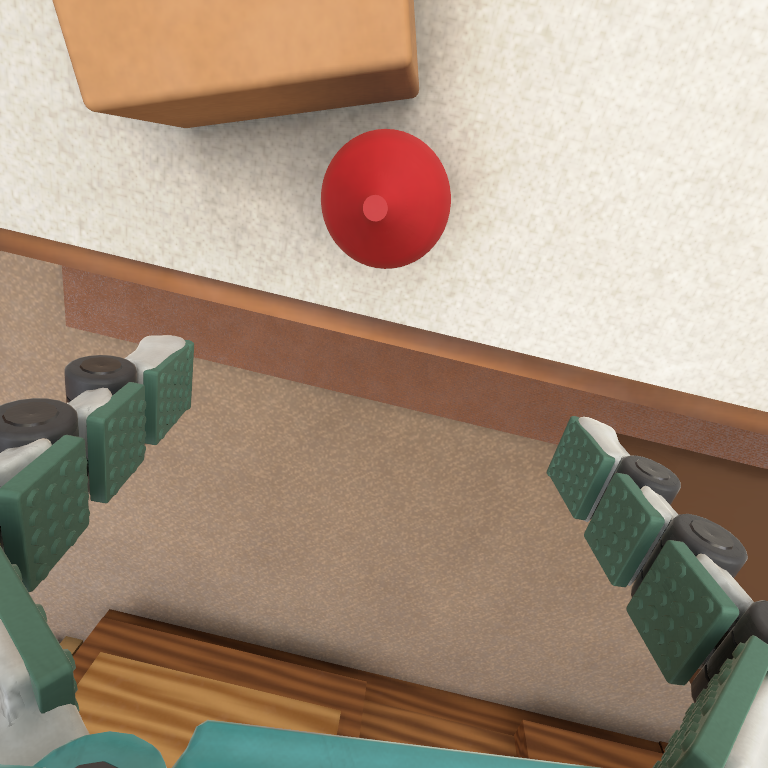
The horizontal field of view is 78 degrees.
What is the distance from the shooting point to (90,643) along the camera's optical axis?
1327mm

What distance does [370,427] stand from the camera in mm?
1190

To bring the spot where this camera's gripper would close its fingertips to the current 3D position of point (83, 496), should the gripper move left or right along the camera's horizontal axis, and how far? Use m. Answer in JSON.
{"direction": "left", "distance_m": 0.058}

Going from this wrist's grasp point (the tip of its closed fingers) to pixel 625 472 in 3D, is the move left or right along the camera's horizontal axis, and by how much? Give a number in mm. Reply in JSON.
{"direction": "right", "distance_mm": 64}

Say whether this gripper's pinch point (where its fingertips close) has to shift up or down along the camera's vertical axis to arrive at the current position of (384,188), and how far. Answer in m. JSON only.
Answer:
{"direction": "up", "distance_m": 0.072}

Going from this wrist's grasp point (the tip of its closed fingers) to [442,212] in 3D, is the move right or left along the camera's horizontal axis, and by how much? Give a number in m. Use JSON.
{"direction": "right", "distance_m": 0.022}

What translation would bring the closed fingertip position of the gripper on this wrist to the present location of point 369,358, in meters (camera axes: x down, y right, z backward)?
(-0.067, -0.033, -0.949)

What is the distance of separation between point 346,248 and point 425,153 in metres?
0.044

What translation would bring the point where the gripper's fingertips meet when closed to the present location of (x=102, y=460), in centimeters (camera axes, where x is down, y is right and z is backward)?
(0.8, -5.8, 5.0)

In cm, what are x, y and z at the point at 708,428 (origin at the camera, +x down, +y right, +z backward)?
(10.1, 73.8, -108.3)

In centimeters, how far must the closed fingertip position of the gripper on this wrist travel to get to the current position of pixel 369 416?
103.1

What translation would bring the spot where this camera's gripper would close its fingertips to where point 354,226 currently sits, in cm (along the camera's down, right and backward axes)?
(-6.4, -1.0, -1.8)

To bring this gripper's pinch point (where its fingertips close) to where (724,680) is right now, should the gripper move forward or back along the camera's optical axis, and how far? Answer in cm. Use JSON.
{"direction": "back", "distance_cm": 7.5}

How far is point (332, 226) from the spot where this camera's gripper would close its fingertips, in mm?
76

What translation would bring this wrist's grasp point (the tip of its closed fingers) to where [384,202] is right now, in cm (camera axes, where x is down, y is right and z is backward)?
(-6.6, 0.1, -0.3)

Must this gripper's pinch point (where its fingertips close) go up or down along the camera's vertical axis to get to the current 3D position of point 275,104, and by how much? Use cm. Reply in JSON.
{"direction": "up", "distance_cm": 14.5}

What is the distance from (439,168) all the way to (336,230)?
0.143 feet

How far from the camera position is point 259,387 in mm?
1176

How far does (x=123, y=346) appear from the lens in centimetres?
116.8

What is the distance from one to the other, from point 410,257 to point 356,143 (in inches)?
1.75
